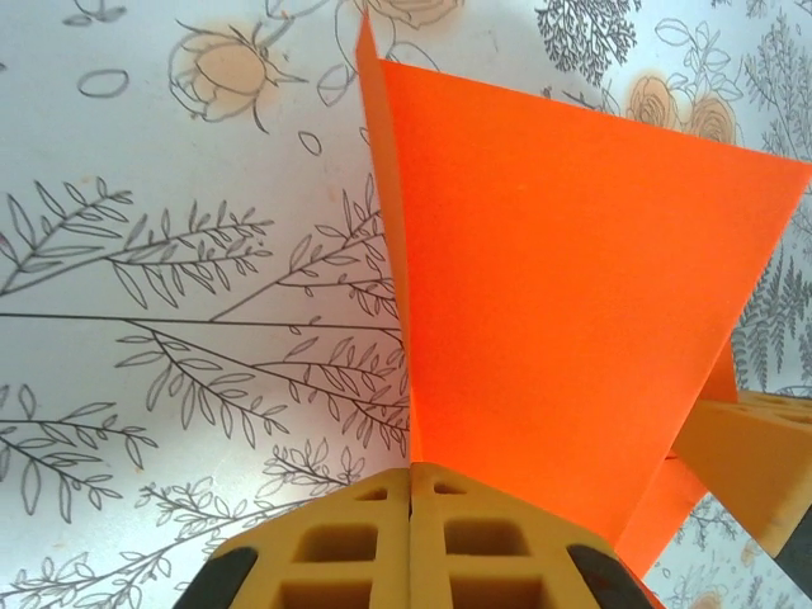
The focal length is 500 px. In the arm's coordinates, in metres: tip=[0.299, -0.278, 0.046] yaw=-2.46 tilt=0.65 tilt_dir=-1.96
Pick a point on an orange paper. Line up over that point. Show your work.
Orange paper: pixel (581, 250)
Spot straight below the gripper: (328, 428)
Gap right in the image ≈ 0.039 m
Gap up in the image ≈ 0.043 m
Image right, in the arm's axes = (cos(yaw), sin(yaw)) = (cos(-2.46), sin(-2.46)) = (-0.777, -0.630)
Image up, in the arm's axes = (-sin(yaw), cos(yaw)) = (0.630, -0.777)
Move = gap right * image right + gap up * image up = 0.039 * (-0.777, -0.630) + 0.043 * (0.630, -0.777) = (-0.003, -0.058) m
Goal = tip + move = (0.299, -0.278) + (-0.003, -0.058) = (0.296, -0.336) m
Distance to move = sqrt((-0.003)^2 + (-0.058)^2) = 0.058 m
Lined up before moving (within 0.02 m)? 0.058 >= 0.02, so no
